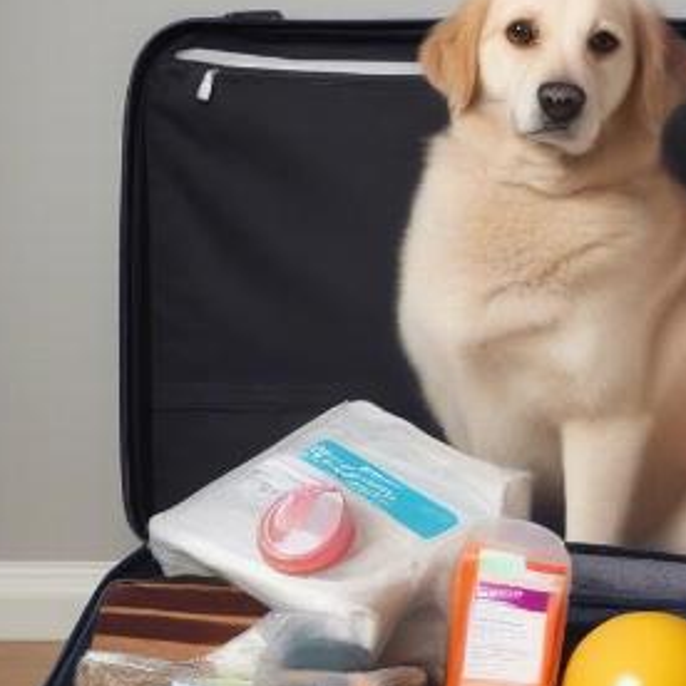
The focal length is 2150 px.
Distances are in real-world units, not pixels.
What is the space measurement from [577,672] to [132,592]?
1.14 feet

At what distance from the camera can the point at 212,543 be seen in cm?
153

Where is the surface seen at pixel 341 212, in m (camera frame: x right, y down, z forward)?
(0.00, -0.10, 1.73)

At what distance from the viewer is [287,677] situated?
1374mm

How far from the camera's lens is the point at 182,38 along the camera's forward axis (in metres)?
1.77

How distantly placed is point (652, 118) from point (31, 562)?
0.76 m

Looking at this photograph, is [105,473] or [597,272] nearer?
[597,272]

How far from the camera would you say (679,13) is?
74.2 inches

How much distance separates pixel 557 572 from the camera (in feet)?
4.61

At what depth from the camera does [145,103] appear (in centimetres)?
177

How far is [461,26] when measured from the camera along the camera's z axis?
63.0 inches

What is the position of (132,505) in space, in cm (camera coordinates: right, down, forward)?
(-17, 13, 177)

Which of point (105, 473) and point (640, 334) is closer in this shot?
point (640, 334)

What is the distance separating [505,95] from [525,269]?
131 millimetres

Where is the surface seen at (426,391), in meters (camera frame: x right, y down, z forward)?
(0.07, 0.04, 1.68)

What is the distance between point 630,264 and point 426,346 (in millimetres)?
175

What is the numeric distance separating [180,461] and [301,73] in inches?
13.0

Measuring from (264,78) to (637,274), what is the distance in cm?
35

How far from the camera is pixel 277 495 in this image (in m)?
1.54

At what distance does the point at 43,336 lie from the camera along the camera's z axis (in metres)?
1.99
